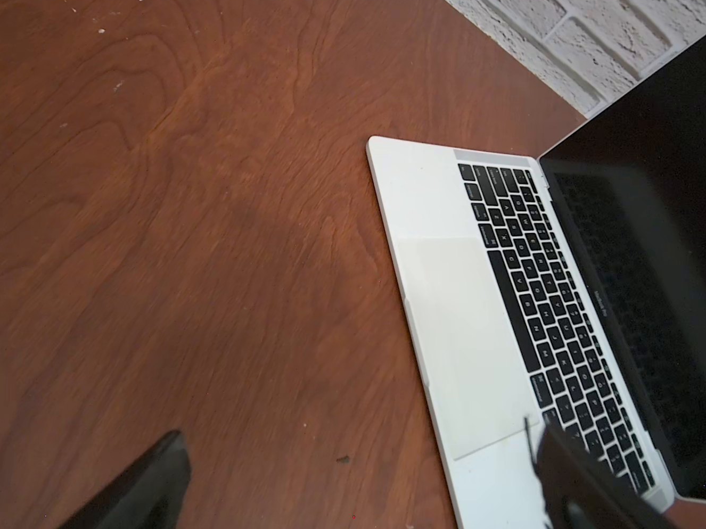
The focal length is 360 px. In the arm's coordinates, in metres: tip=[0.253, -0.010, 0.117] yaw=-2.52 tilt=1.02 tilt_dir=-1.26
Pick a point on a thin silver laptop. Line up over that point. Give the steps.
Thin silver laptop: pixel (449, 294)
Where the gripper would land: (272, 434)
Gap right in the image: about 0.113 m
Gap up in the image: about 0.082 m
Image right, in the arm's axes = (cos(yaw), sin(yaw)) = (cos(-2.52), sin(-2.52)) = (-0.813, -0.582)
Image up, in the arm's axes = (-sin(yaw), cos(yaw)) = (0.582, -0.813)
Move = gap right * image right + gap up * image up = 0.113 * (-0.813, -0.582) + 0.082 * (0.582, -0.813) = (-0.044, -0.132) m
New position = tip + move = (0.253, -0.010) + (-0.044, -0.132) = (0.209, -0.142) m
Distance to move = sqrt((-0.044)^2 + (-0.132)^2) = 0.139 m
Lined up already (within 0.02 m)? 0.139 >= 0.02, so no
